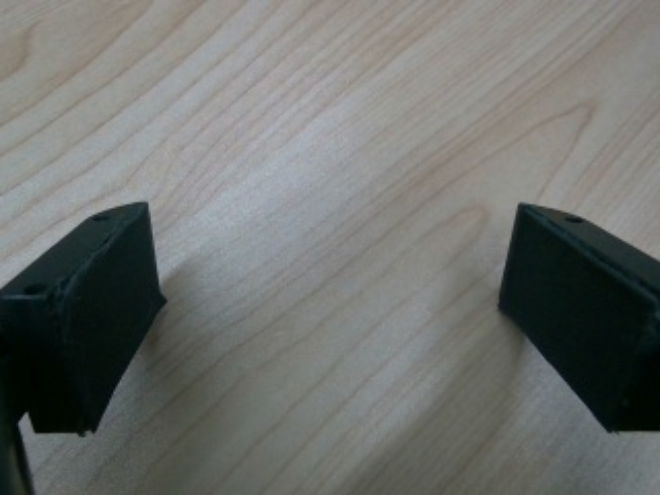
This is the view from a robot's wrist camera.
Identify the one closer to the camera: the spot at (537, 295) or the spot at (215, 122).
The spot at (537, 295).
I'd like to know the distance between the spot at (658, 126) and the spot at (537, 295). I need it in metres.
0.084 m.
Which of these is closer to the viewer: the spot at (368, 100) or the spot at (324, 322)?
The spot at (324, 322).
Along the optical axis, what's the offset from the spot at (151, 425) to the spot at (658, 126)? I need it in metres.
0.040 m.
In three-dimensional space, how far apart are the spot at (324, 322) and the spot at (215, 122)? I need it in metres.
0.063 m.
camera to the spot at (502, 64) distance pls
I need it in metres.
0.138 m.
